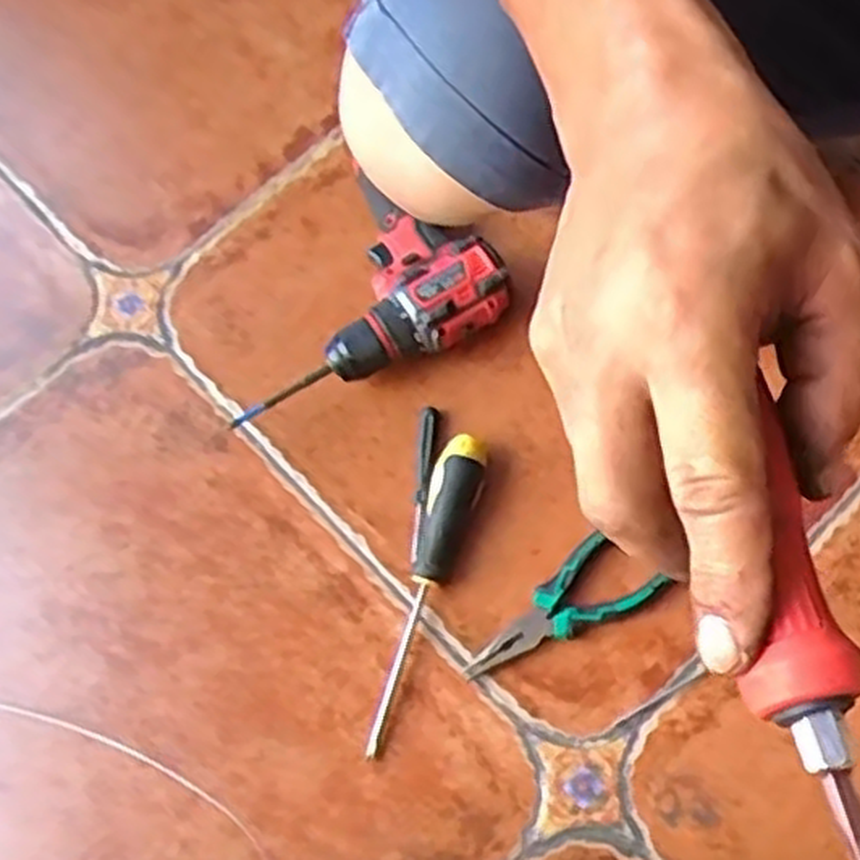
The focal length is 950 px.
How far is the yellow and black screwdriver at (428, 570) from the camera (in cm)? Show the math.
Edge pixels: (470, 434), (365, 756)
Physical size parallel to the image plane ~ 23.0 cm
Apparent size = sqrt((470 - 365)**2 + (756 - 434)**2) = 339 px
Distance from the camera = focal length * physical size / apparent size = 950 * 23.0 / 339 = 64.5 cm
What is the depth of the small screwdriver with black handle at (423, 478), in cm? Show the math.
Edge pixels: (432, 406), (410, 559)
Physical size parallel to the image plane ~ 11.0 cm
Apparent size = sqrt((432 - 410)**2 + (559 - 406)**2) = 155 px
Distance from the camera = focal length * physical size / apparent size = 950 * 11.0 / 155 = 67.4 cm
